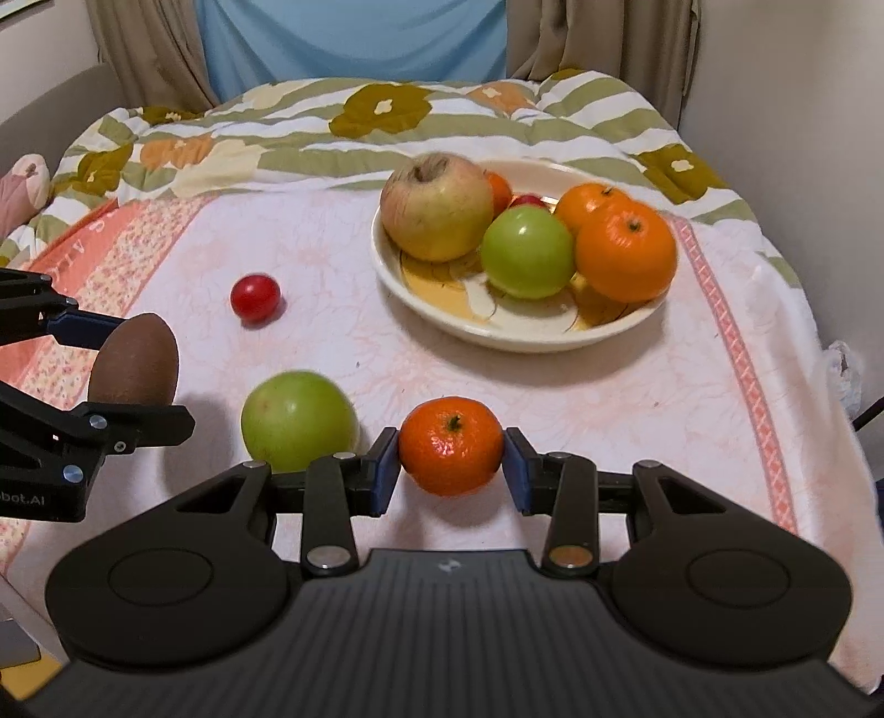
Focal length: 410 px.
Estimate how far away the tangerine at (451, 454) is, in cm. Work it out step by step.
Actual size ≈ 3.3 cm
Edge pixels: (451, 396), (451, 496)
Apparent size = 496 − 396 = 100 px
Distance from the camera = focal length × actual size / apparent size = 410 × 3.3 / 100 = 13.5 cm
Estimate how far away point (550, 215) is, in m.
0.228
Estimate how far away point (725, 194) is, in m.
0.622
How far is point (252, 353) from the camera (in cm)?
23.7
